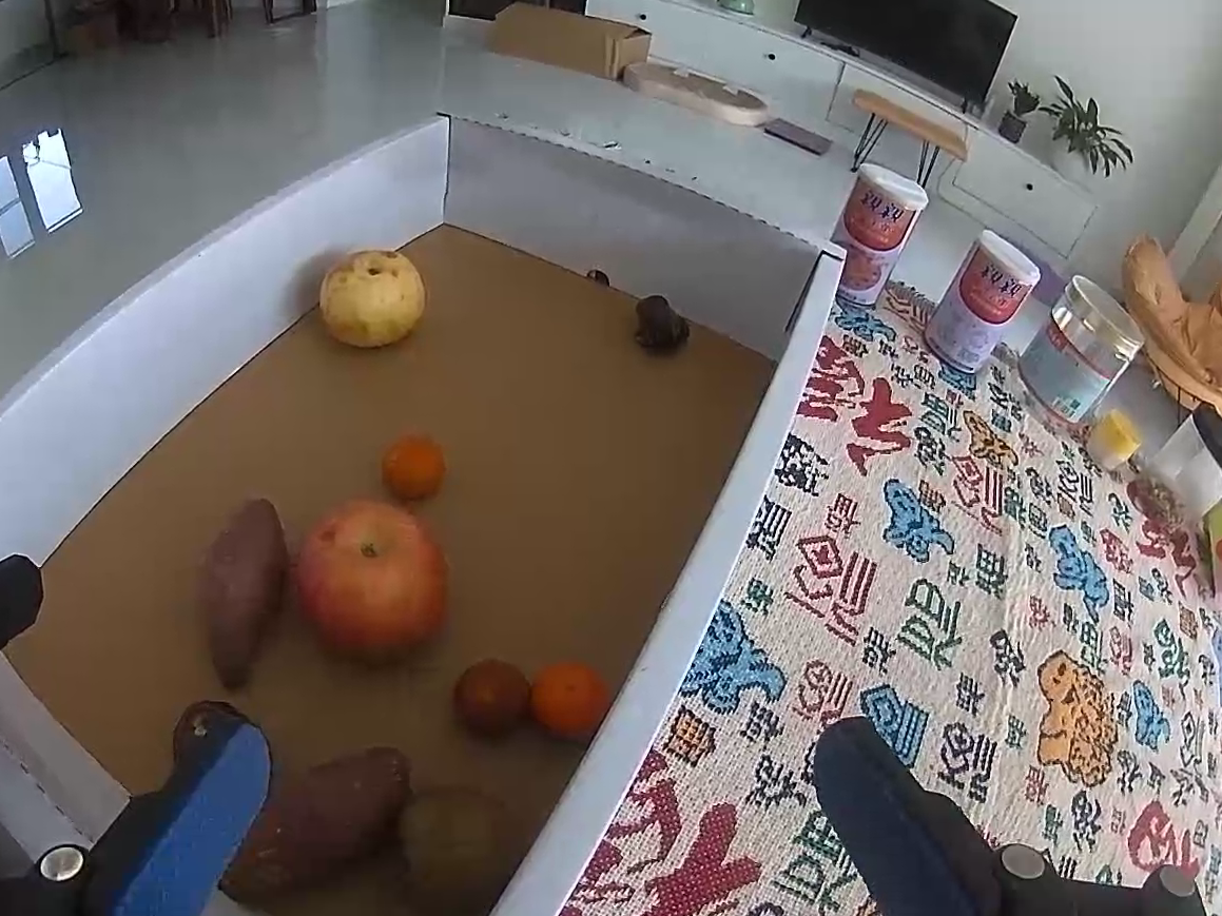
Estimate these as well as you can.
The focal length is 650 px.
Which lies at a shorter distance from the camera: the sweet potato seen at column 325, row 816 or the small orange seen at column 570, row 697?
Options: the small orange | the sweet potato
the sweet potato
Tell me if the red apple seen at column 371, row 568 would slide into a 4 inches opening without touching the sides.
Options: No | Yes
Yes
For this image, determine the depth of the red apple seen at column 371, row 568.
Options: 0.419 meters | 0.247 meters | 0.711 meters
0.247 meters
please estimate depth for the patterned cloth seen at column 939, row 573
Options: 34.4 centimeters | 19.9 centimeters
34.4 centimeters
